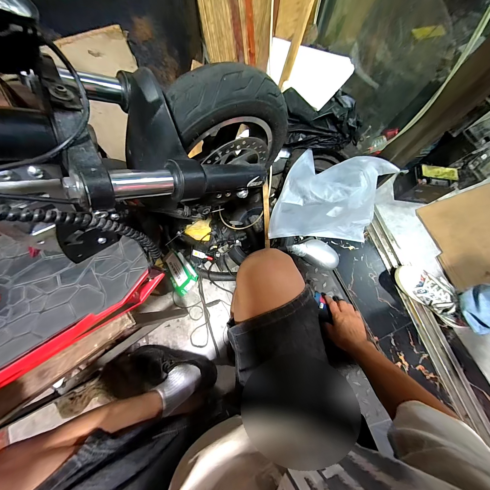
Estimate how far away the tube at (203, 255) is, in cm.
79.1
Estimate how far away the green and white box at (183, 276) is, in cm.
79.6
